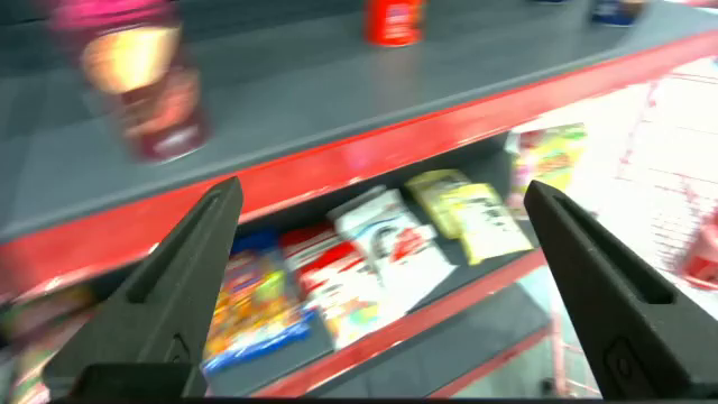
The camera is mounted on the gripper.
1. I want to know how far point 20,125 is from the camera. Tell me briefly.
The depth is 35.1 cm.
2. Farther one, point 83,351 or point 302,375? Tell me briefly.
point 302,375
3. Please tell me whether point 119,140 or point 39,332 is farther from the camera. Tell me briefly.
I think point 39,332.
